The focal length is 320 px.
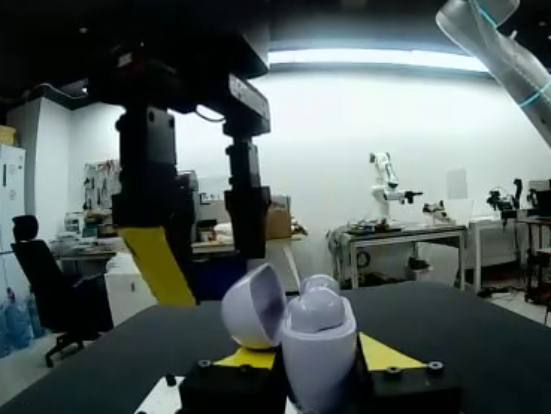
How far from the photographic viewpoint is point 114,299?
2007mm

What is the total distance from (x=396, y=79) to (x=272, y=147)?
1.567 meters

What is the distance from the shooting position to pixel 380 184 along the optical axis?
2774mm

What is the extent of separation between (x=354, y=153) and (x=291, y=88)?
38.00 inches

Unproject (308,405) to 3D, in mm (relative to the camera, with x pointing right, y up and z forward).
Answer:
(8, -61, 83)

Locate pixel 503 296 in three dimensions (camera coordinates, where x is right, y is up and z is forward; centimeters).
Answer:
(212.1, -84.8, 230.9)

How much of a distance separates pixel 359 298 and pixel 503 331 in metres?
0.317

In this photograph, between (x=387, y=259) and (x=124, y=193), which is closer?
(x=124, y=193)

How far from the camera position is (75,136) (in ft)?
11.292

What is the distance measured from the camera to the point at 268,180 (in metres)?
3.159

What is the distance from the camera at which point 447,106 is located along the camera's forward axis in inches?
119.36

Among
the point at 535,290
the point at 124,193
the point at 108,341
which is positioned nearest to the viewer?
the point at 124,193

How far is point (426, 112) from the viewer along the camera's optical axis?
305.0 centimetres

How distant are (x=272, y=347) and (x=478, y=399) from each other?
10.00 inches

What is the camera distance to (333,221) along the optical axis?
3065mm

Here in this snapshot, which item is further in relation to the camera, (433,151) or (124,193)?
(433,151)

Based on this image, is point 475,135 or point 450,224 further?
point 475,135

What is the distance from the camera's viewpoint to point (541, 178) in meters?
2.842

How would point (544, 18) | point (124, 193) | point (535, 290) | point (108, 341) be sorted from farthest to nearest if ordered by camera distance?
point (544, 18) → point (535, 290) → point (108, 341) → point (124, 193)

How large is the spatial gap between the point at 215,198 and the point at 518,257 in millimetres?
3407

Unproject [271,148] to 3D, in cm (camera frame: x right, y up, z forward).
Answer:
(-5.3, 59.1, 317.9)

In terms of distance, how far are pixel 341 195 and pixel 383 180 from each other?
1.601 feet

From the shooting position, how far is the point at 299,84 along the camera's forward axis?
3204mm
